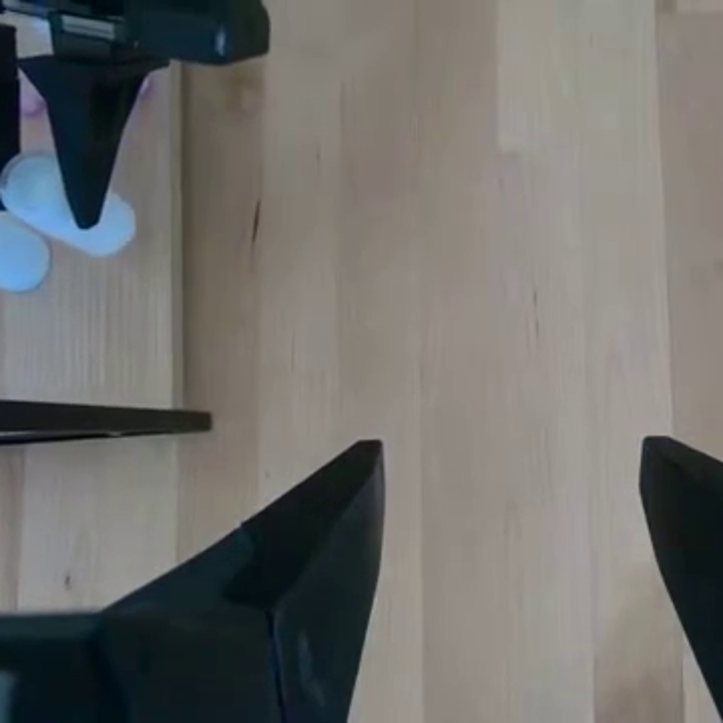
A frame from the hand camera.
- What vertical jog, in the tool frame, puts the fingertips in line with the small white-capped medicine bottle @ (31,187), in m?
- Move the gripper 0.028 meters up.
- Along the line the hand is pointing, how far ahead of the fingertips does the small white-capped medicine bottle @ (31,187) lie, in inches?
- It's 7.1 inches.
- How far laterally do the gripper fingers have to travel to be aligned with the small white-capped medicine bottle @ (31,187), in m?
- About 0.189 meters to the left.
